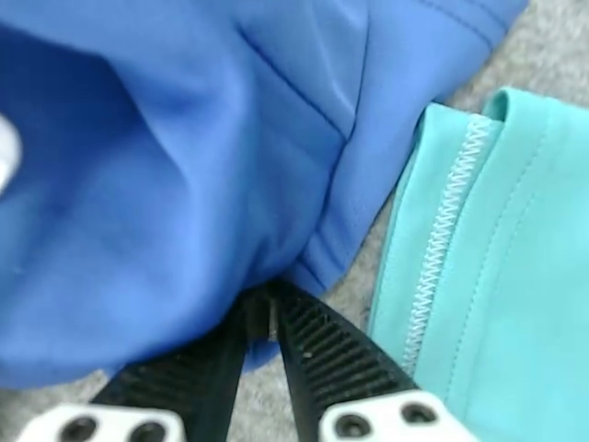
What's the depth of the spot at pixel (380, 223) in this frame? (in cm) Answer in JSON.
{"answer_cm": 12.4}
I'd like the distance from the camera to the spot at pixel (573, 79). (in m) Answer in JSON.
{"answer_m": 0.120}
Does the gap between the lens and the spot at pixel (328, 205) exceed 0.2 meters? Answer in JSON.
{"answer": false}
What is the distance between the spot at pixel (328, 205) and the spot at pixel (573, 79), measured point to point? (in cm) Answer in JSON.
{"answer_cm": 8.0}
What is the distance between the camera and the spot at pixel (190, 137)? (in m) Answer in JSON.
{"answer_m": 0.072}
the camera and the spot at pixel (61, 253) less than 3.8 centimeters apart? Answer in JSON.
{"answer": false}
